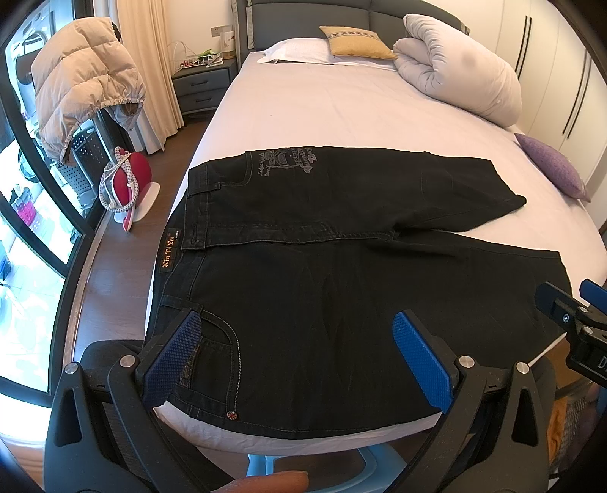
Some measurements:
Query: Give the pixel coordinates of the nightstand.
Result: (201, 83)
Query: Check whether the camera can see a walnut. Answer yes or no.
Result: no
